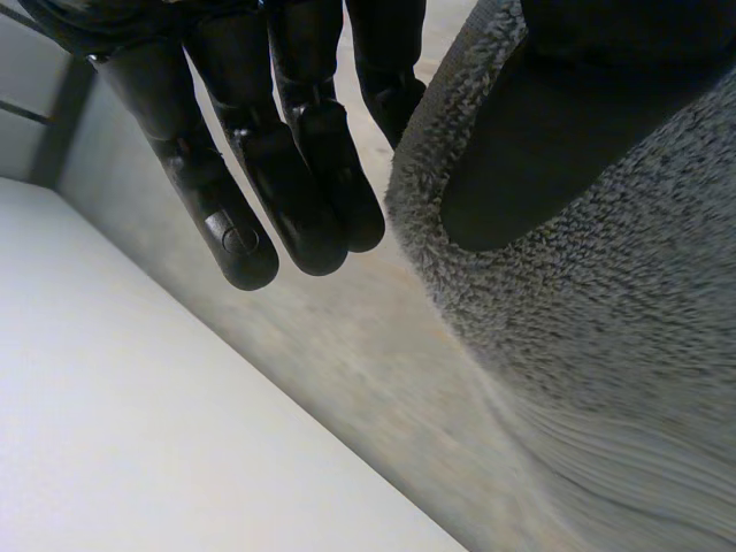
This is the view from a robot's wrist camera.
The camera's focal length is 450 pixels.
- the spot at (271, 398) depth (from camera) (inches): 28.0
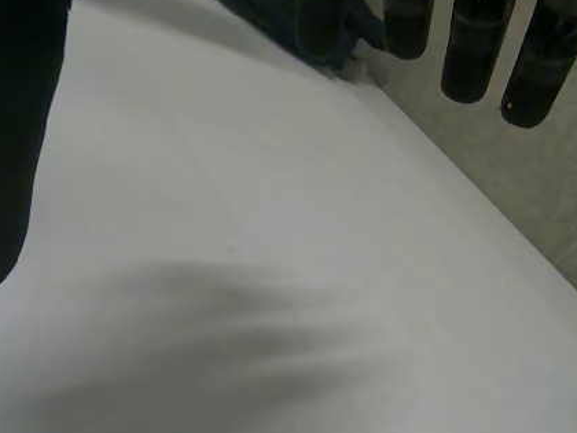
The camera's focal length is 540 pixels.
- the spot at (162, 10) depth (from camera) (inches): 20.2
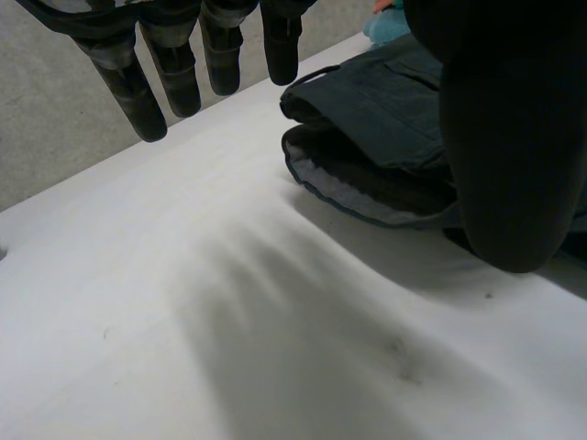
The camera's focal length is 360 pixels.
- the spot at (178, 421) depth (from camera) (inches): 6.6
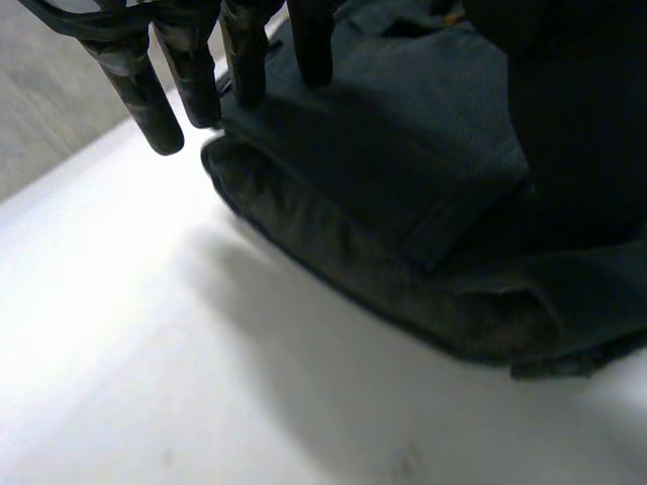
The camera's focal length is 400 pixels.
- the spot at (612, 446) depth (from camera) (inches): 3.3
